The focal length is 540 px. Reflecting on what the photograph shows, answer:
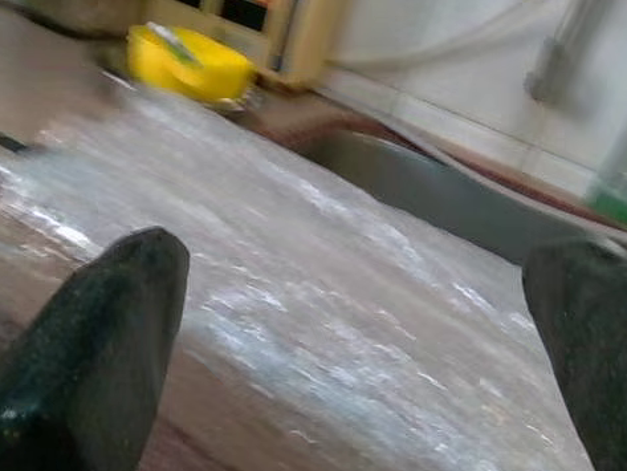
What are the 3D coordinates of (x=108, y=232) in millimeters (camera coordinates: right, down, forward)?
(-98, -1, 255)

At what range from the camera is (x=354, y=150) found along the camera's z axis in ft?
2.192

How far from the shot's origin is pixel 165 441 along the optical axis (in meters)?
0.258

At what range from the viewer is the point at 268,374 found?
22.4 cm

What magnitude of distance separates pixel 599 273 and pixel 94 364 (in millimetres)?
73

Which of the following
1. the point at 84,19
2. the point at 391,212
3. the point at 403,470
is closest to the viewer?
the point at 403,470

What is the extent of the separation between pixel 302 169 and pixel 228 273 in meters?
0.119

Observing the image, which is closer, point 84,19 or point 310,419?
point 310,419

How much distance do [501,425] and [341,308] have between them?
0.081 metres

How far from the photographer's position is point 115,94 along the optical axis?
1.472ft

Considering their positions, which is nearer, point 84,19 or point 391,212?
point 391,212

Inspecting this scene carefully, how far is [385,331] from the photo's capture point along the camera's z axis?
0.237 metres

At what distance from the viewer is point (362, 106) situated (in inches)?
28.23

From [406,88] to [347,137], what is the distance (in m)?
0.134

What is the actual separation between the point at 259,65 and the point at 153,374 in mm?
586

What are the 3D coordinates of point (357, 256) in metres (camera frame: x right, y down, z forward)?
(0.023, 0.011, 0.280)

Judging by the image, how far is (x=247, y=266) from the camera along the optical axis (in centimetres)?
25.3

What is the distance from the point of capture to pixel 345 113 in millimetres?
675

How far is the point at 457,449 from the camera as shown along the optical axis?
0.672 feet

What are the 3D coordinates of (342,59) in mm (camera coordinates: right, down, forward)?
(41, -248, 747)

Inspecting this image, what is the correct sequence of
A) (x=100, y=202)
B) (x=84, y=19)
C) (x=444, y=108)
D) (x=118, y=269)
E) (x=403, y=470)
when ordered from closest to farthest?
(x=118, y=269) → (x=403, y=470) → (x=100, y=202) → (x=84, y=19) → (x=444, y=108)

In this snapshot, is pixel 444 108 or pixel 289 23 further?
pixel 444 108

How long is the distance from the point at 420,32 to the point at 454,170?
0.645 feet
